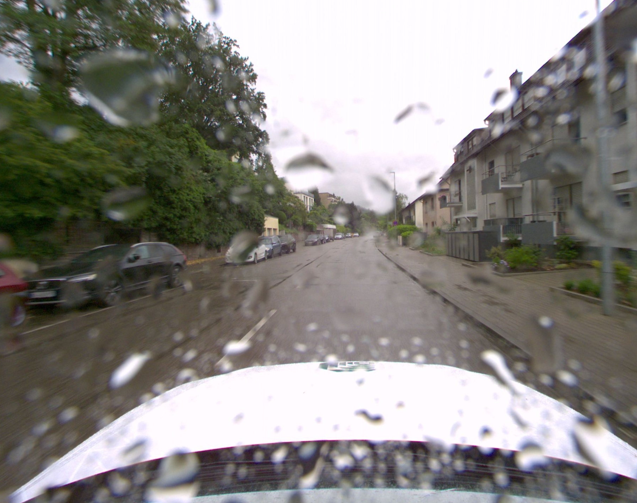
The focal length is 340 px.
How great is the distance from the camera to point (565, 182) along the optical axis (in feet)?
45.4

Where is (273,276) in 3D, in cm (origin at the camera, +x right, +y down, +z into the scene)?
(-164, 92, 1323)

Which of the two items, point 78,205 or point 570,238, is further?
point 570,238

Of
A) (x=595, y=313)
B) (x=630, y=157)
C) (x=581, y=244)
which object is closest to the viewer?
(x=595, y=313)

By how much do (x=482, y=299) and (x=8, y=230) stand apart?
12887 millimetres

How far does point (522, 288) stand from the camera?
27.1 feet

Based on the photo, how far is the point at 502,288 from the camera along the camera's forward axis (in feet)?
27.6

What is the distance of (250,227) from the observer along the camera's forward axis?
32.9m

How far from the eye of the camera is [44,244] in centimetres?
1122

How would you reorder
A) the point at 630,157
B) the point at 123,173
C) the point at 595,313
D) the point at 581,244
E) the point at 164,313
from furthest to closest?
the point at 581,244, the point at 123,173, the point at 630,157, the point at 164,313, the point at 595,313

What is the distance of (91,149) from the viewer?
35.5 ft

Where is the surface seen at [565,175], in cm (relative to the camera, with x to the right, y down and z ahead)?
(1068, -321, 1383)

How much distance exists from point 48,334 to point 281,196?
163ft

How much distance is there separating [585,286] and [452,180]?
88.1ft

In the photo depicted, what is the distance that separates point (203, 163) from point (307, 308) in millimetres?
20642

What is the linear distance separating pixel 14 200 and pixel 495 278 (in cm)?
1379

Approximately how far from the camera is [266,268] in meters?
17.1

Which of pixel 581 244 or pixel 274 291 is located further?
pixel 581 244

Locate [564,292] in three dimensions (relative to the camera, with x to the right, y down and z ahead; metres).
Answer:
(5.40, 0.89, 7.17)

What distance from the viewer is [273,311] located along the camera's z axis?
711 centimetres

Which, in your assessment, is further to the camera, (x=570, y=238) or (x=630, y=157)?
(x=570, y=238)

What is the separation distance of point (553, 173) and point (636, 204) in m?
4.74

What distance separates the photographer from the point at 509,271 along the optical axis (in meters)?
10.8
